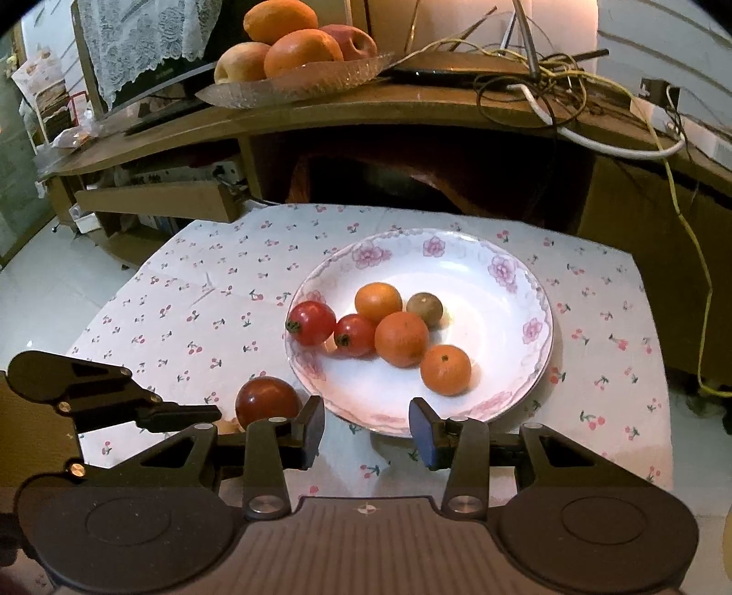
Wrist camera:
ok so the dark tomato at pixel (265, 400) and the surface at (440, 100), which one is further away from the camera in this shot surface at (440, 100)
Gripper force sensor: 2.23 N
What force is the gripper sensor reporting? The gripper force sensor reports 2.23 N.
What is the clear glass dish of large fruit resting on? The wooden shelf at the back
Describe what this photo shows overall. A dark gripper reaches in from the bottom of the photo toward a small table with a patterned cloth. A wide plate on the table holds several small round fruits, and a dark red one sits beside it. Behind the table is wooden furniture with more fruit and a tangle of cables.
Let me know the depth of the surface at (597, 150). (Unit: centimetres) Leave out the unit. 21.5
Can you estimate how far the dark tomato at pixel (265, 400) is from the surface at (304, 368), in centimetres? Leave out the unit. 3.2
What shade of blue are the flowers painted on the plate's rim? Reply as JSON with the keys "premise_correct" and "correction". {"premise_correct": false, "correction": "The flowers on the plate's rim are pink, not blue."}
